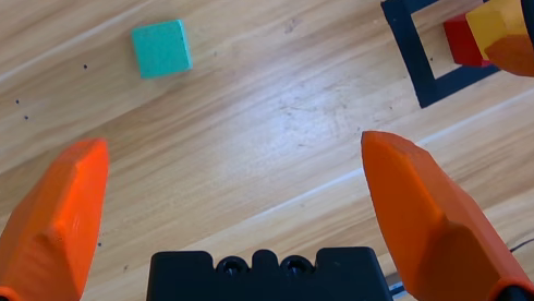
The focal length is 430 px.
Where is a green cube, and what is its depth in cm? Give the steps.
Position in the image: (161, 48)
Endpoints: (156, 23), (168, 75)
Apparent size = sqrt((168 - 156)^2 + (75 - 23)^2) = 53 px
Physical size ≈ 4.1 cm
Distance = focal length * physical size / apparent size = 430 * 4.1 / 53 = 33.3 cm
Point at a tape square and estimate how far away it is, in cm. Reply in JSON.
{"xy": [439, 26], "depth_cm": 37.2}
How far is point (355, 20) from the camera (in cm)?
37.1
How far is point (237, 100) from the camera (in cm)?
38.3
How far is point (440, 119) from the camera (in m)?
0.388
